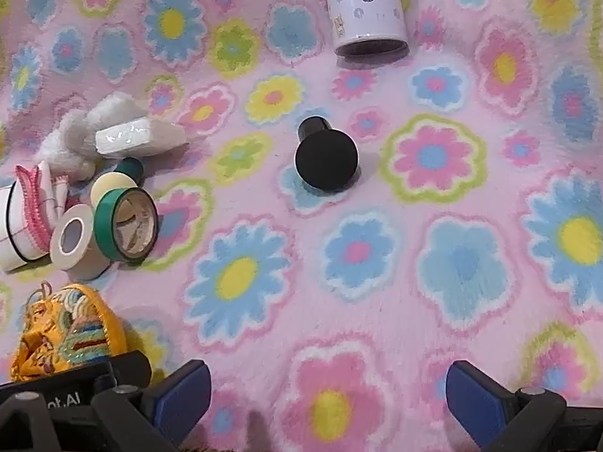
Between the black round-headed knob at pixel (327, 159) and the floral fleece blanket at pixel (574, 209), the nearer to the camera turns out to be the floral fleece blanket.
Edge to edge, the black round-headed knob at pixel (327, 159) spans 38 mm.
